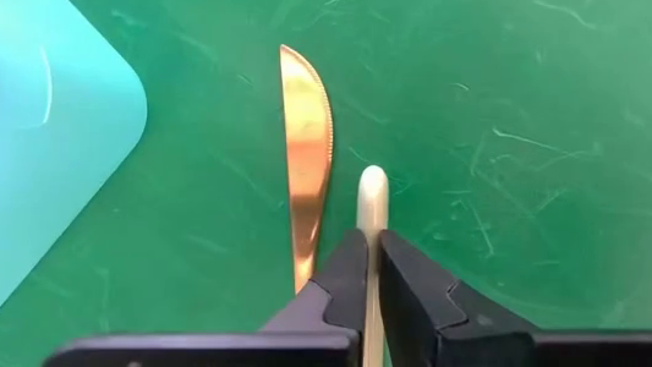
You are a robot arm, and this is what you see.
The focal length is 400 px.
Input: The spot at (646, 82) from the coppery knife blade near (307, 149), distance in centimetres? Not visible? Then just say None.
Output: 7.7 centimetres
